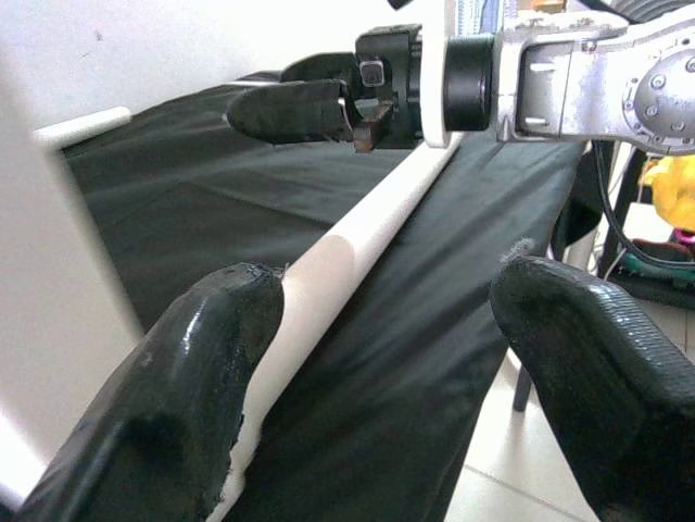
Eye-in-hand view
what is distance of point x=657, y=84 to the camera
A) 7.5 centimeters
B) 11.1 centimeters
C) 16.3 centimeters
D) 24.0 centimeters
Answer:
C
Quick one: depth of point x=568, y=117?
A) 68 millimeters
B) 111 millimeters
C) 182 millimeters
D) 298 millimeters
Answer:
C
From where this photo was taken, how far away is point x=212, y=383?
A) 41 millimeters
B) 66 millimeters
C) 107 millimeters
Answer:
B
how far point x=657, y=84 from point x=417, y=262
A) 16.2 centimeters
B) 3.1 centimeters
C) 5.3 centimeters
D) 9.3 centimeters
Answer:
A
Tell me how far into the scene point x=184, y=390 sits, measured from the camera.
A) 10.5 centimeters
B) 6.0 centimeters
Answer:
B
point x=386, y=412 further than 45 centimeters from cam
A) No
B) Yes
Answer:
A
